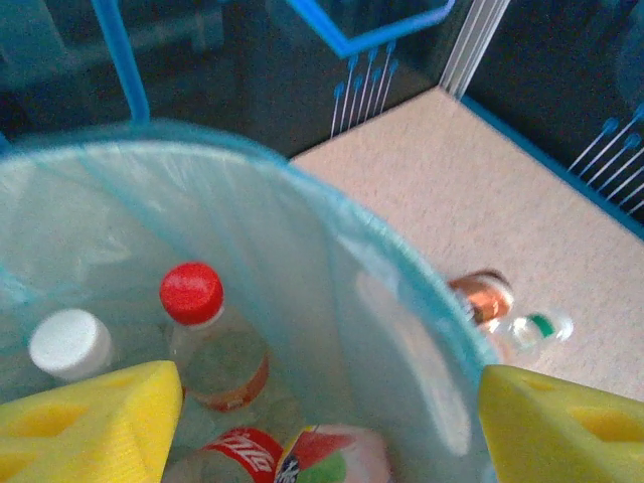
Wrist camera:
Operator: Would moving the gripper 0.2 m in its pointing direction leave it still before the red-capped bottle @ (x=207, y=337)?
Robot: No.
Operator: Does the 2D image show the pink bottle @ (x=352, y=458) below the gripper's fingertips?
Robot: Yes.
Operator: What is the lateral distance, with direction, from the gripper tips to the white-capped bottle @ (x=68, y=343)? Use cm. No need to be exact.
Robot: left by 12
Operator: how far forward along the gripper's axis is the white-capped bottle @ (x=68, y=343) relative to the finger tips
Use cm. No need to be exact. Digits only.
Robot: 7
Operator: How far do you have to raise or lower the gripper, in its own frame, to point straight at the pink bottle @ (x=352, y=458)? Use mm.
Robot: down by 101
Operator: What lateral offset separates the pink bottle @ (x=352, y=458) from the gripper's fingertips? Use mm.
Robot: right by 12
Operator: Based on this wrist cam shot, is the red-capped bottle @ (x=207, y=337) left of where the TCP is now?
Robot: Yes.
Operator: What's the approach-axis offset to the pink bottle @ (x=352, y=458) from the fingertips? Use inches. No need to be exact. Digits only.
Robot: 2
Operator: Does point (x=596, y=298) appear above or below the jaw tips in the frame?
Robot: Above.
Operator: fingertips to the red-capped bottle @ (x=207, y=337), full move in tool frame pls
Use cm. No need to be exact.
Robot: left by 7, down by 7, forward by 10
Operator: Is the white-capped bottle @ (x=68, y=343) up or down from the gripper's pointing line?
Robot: down
